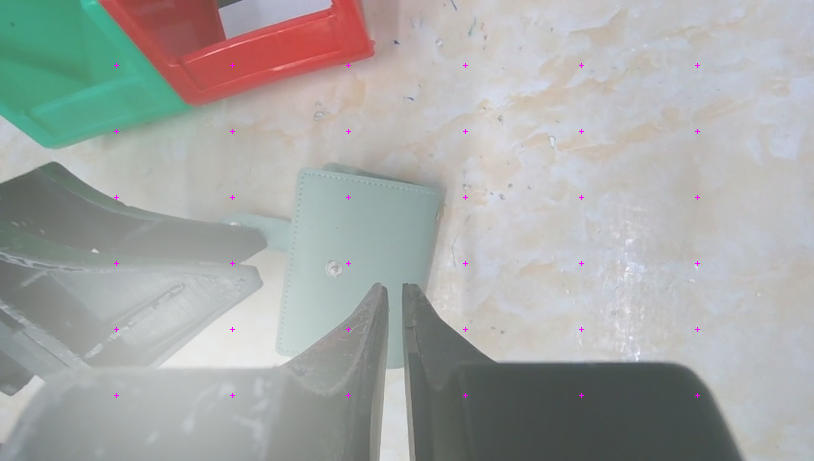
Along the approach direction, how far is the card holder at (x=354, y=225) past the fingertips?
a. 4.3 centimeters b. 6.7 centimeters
b.
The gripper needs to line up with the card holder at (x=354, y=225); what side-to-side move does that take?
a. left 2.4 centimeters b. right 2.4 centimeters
a.
